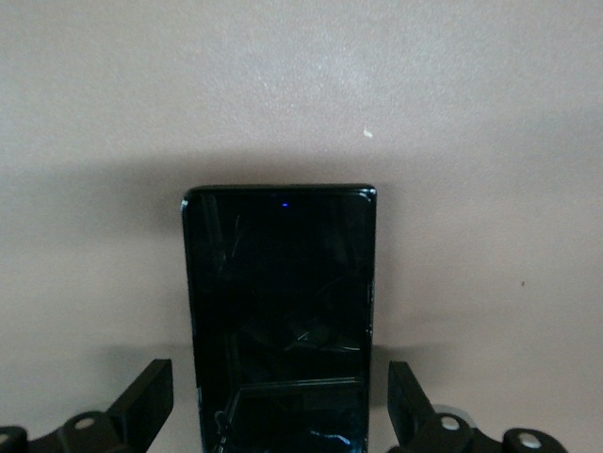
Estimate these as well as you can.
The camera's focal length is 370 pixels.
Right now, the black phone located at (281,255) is 2.5 inches from the gripper tips.
